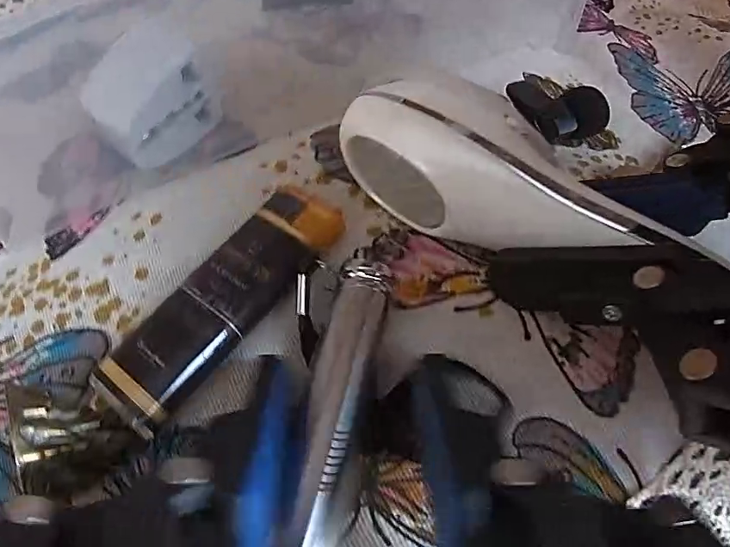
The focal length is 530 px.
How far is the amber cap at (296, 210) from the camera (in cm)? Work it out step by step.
Physical size ≈ 2.2 cm
Edges: (273, 195), (338, 237)
Size in pixels = sqrt((338 - 273)^2 + (237 - 195)^2) = 77 px
Depth = focal length * physical size / size in pixels = 530 * 2.2 / 77 = 15.1 cm
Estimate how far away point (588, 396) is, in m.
0.120
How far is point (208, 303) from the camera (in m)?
0.127
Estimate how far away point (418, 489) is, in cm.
10.7
